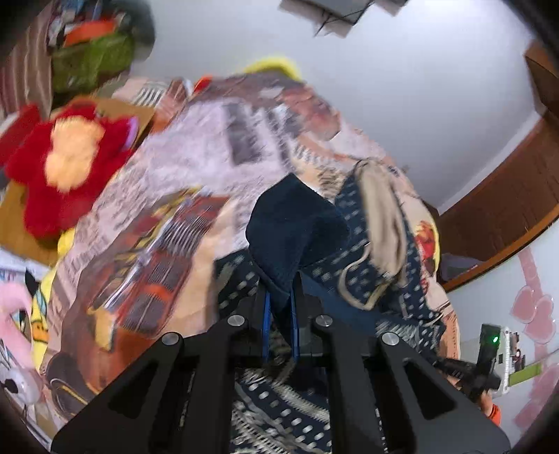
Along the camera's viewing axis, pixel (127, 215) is 22.7 cm out.
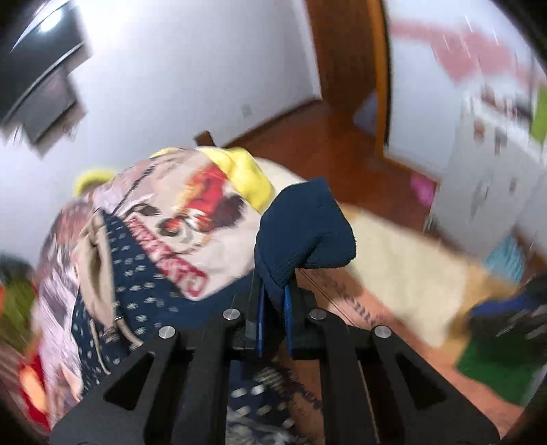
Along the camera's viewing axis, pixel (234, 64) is 122.4 cm out.
